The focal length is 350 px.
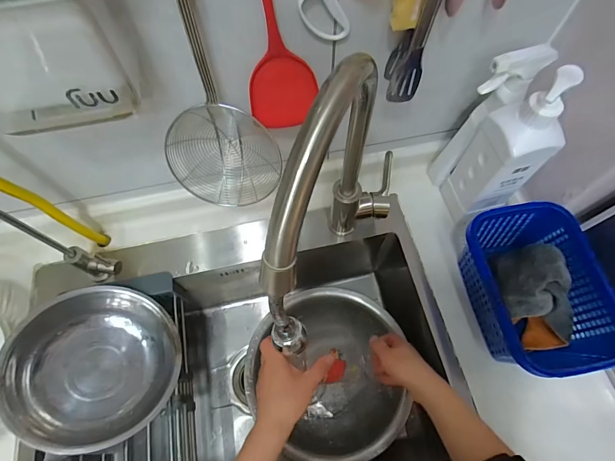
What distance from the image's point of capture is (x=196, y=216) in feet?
2.103

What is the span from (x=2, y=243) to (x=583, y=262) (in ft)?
3.020

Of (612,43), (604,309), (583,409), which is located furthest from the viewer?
(583,409)

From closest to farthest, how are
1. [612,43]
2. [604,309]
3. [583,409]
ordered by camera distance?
[612,43]
[604,309]
[583,409]

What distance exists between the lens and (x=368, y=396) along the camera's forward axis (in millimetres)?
624

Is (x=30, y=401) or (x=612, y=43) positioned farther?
(x=30, y=401)

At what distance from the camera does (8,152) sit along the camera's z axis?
471mm

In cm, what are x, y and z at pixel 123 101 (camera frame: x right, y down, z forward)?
(-17.5, -12.2, 33.9)

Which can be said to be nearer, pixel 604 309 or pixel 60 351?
pixel 604 309

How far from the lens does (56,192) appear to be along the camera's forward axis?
550 mm

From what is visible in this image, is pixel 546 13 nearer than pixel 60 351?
Yes

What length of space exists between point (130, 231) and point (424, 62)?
0.549 metres

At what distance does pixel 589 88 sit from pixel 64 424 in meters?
0.809

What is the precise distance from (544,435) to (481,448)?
230 mm

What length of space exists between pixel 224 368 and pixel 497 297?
52.8 cm

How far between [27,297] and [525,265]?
30.10 inches

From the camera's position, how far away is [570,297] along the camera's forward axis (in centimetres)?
49.7

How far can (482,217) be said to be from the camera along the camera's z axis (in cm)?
50.6

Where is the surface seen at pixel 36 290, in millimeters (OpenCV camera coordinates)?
(-448, 100, 581)

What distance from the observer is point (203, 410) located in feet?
2.201

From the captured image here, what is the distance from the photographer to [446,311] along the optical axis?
0.573 meters

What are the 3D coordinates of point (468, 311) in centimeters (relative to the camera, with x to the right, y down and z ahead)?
(26.1, 13.1, 56.0)

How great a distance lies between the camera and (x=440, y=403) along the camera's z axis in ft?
1.356
